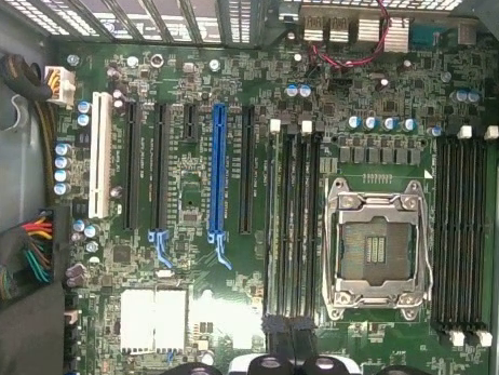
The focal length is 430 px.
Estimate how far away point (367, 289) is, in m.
0.309
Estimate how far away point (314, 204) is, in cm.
31.1
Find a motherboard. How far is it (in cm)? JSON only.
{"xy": [242, 187], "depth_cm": 30.9}
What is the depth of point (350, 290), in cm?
30.8
